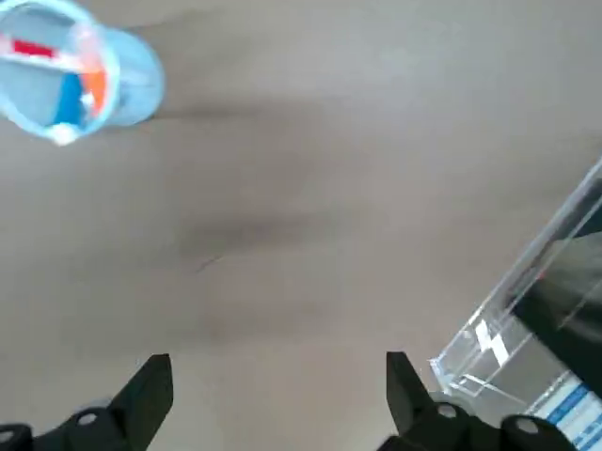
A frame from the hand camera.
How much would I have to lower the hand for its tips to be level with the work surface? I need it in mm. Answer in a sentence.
The tips are 233 millimetres up.
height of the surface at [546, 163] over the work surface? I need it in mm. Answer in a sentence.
Its height is 0 millimetres.
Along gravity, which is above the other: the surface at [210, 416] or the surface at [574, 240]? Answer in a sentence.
It's the surface at [574, 240].
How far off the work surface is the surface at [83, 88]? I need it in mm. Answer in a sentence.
It's 66 millimetres up.
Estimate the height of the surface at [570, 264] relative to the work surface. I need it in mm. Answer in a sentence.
It's 36 millimetres up.
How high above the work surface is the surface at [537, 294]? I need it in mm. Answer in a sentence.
Its height is 32 millimetres.
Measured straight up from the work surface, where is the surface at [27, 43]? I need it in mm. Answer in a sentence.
It's 90 millimetres up.
